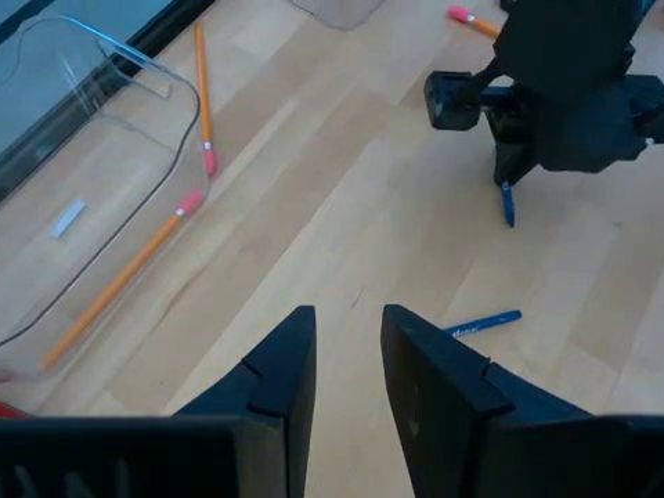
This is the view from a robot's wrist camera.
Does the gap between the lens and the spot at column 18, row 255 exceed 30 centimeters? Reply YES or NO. YES.
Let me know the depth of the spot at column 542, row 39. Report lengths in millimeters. About 250 millimeters.
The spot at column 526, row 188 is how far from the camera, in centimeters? It's roughly 43.5 centimeters from the lens.
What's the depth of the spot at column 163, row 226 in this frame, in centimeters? It's roughly 38.8 centimeters from the lens.
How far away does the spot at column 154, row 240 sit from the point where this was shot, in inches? About 15.1 inches from the camera.
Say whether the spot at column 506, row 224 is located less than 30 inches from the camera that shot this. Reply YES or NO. YES.
